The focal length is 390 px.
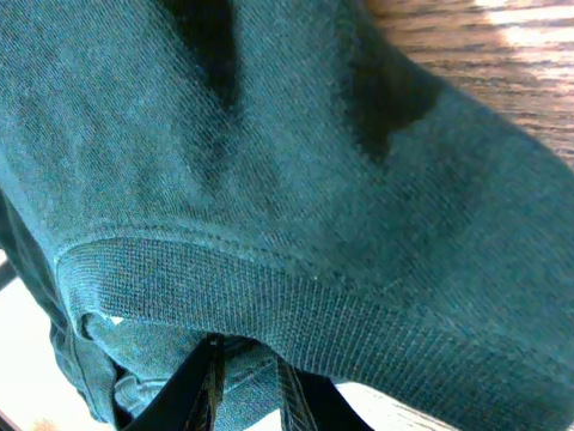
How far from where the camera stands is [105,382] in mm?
123

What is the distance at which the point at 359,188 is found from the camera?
0.065 meters

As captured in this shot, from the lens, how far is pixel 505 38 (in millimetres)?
65

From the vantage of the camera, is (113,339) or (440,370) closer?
(440,370)

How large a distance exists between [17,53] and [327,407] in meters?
0.092

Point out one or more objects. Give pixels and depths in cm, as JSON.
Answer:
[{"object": "ribbed collar", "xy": [266, 301], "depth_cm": 7.0}]

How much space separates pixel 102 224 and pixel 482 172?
71 mm

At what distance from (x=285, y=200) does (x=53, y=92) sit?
55 millimetres

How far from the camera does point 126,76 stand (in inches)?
2.73

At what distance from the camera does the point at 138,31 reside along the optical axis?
0.216 feet

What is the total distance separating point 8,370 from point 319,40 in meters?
0.377

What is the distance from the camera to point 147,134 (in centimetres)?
7.1

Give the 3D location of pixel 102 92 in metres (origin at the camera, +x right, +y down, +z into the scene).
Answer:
(-0.036, -0.024, 0.073)

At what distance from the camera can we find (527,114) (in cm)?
6.8

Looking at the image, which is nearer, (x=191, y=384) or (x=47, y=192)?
(x=191, y=384)

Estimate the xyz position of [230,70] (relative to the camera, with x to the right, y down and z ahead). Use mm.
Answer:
(-10, -25, 67)

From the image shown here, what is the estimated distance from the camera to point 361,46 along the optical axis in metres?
0.063
